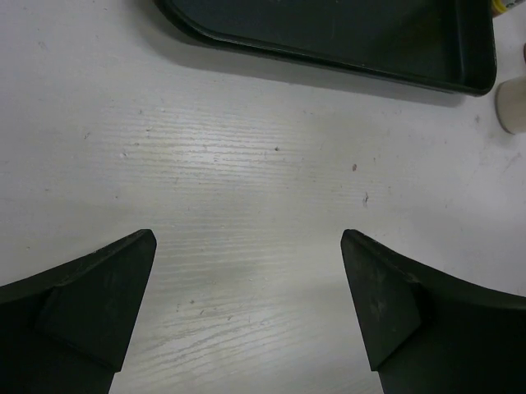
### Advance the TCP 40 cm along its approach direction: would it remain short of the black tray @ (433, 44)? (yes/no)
no

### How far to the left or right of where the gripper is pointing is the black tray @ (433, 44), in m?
Approximately 0.18 m to the right.

